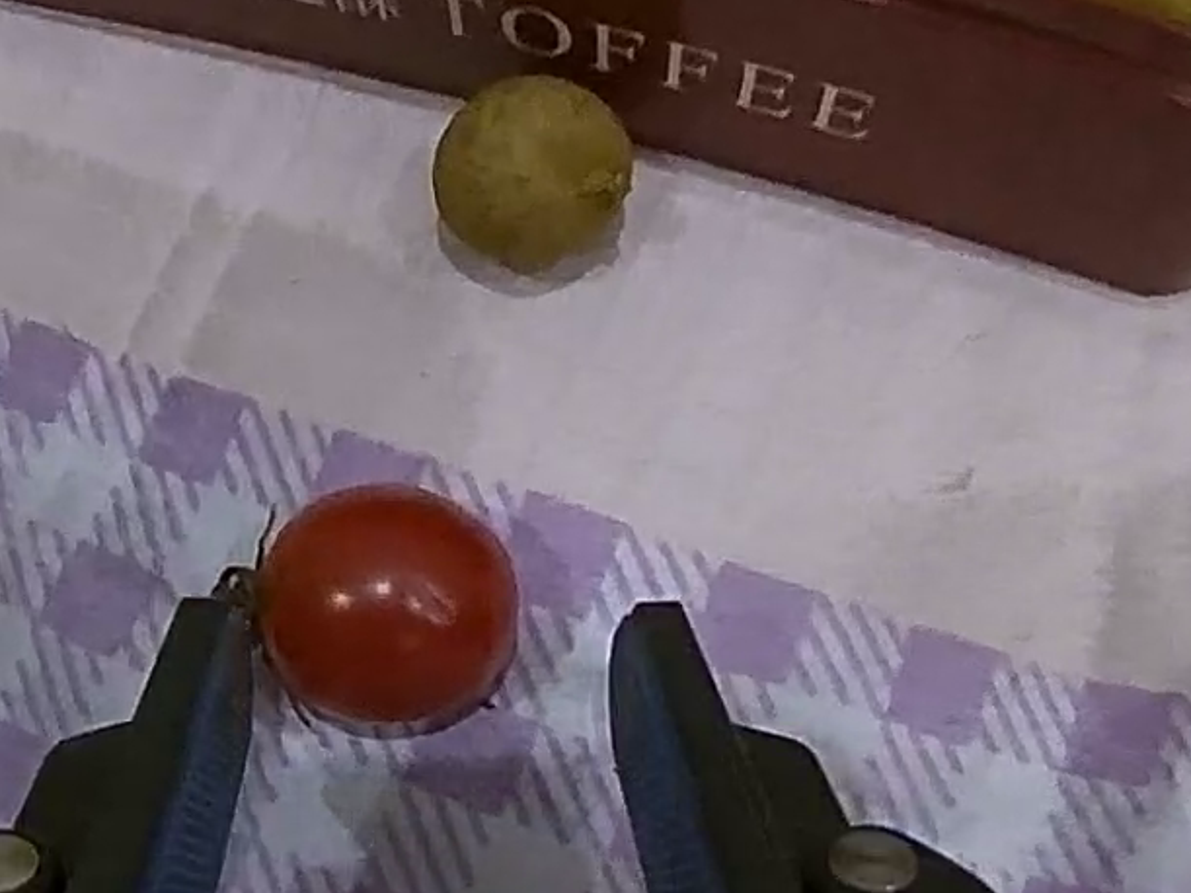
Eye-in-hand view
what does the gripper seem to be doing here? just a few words picking up a tomato
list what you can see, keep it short red tomato, small round greenish-brown fruit, dark red box, checked cloth, gripper jaws
what is distance of the brown longan at pixel (533, 172) to the camera
Round it. Use a full sentence. Relative to the camera, the brown longan at pixel (533, 172) sits at a depth of 15 centimetres.
Looking at this photo, what's the depth of the red tomato at pixel (390, 611)? Round it. Use a full sentence. The red tomato at pixel (390, 611) appears at a camera distance of 12 centimetres.
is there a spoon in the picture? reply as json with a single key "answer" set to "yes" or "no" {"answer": "no"}
